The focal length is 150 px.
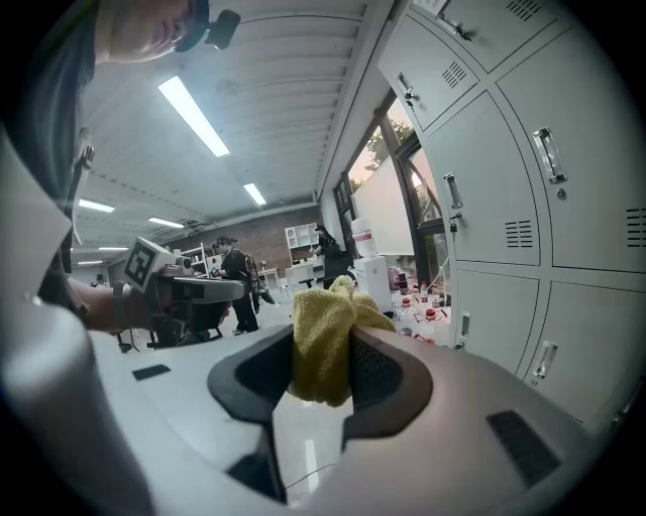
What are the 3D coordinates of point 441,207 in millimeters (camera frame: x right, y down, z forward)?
(411, -163, 444)

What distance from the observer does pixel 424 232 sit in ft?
4.679

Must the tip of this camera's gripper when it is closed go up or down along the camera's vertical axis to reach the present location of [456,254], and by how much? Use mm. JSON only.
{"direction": "up", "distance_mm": 51}

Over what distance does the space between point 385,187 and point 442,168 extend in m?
1.816

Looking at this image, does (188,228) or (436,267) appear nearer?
(436,267)

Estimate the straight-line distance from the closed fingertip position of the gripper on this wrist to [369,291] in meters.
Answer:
1.697

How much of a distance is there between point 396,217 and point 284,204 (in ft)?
11.777

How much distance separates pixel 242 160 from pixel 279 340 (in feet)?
10.610

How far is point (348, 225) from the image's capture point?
368.6cm

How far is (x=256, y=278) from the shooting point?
254.7cm

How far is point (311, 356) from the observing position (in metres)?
0.086

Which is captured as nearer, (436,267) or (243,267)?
(436,267)

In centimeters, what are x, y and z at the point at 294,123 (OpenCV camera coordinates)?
(-44.0, -195.2, 185.5)

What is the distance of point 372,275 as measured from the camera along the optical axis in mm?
1698

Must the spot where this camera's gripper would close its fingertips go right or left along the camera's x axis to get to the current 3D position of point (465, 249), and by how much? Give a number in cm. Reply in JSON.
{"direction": "right", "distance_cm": 45.7}

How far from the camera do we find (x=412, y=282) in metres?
1.566

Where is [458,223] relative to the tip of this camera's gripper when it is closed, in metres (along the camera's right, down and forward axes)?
(0.438, -0.151, 0.284)

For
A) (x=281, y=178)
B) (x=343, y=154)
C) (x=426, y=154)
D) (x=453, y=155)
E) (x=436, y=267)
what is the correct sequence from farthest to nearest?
(x=281, y=178) → (x=343, y=154) → (x=436, y=267) → (x=426, y=154) → (x=453, y=155)

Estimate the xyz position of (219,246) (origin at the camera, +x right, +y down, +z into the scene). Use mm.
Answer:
(-1899, -135, 2474)

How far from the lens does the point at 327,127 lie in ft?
6.829

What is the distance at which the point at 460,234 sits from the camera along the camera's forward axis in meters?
0.391

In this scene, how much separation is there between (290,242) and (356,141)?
3.159 metres

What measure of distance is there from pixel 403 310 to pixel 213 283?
1.343 metres

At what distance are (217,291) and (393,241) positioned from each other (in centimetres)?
227.9

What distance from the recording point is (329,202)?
4.188 meters

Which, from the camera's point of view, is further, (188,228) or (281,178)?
(188,228)

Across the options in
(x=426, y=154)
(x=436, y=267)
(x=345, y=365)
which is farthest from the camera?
(x=436, y=267)
